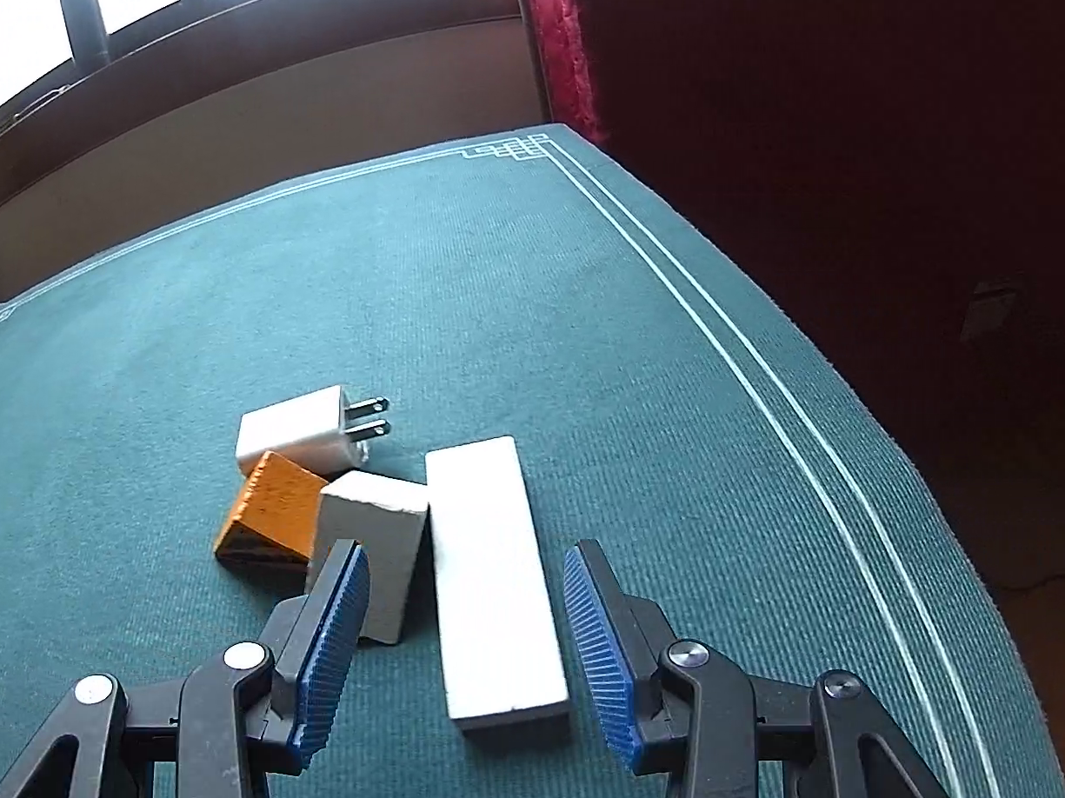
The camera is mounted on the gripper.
Was the camera aimed too far right to have the white charger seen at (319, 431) centred? Yes.
If this image were projected onto a thin screen and watched from in front of the screen, would the white charger appear to the left or right of the white bar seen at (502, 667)? Left.
